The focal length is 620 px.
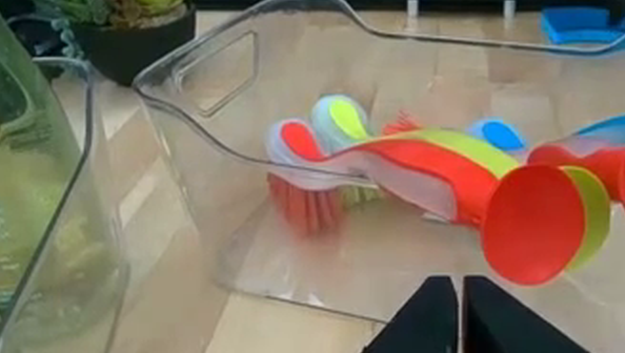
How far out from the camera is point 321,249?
33.4 cm

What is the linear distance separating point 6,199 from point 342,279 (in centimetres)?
15.0

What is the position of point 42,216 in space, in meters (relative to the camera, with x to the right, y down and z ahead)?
(-0.106, 0.016, 0.264)

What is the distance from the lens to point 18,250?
26.2 centimetres

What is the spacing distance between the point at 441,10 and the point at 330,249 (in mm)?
435

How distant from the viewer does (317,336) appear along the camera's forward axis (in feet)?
0.92

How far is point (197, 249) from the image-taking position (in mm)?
348

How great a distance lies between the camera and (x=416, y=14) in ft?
2.23

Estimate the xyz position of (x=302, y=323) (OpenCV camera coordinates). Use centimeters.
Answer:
(-0.4, 6.8, 28.9)

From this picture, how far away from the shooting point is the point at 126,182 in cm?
41.7

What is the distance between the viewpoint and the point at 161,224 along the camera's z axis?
1.215 feet

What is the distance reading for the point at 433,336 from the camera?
0.259 feet

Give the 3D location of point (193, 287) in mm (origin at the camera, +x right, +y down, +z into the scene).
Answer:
(-58, 56, 318)

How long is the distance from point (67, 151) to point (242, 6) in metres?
0.49

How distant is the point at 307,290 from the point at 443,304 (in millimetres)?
222

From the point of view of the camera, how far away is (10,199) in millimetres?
257

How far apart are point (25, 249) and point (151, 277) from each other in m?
0.08
